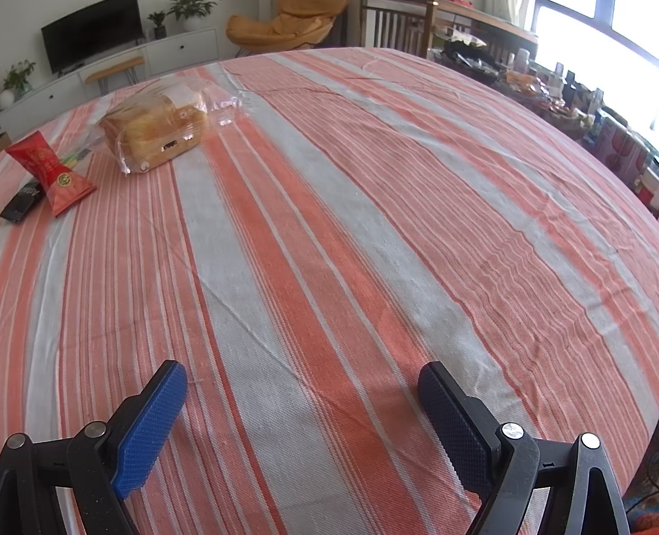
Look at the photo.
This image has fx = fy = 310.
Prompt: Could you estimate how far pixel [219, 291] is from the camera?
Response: 13.8 centimeters

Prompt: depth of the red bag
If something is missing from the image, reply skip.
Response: 16.5 centimeters

